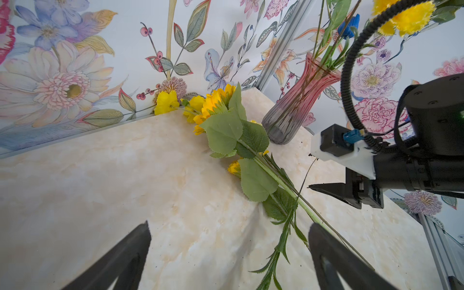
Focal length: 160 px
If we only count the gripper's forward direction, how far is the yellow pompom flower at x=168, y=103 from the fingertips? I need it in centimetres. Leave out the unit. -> 30.8
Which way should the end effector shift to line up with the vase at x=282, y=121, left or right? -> right
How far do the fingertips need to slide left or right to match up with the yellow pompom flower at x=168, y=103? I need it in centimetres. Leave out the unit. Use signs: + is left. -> 14.1
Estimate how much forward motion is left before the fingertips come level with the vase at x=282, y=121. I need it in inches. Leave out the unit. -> 14.1
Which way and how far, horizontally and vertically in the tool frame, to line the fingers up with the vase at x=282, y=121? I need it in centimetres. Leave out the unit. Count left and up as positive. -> (-14.5, -6.7)
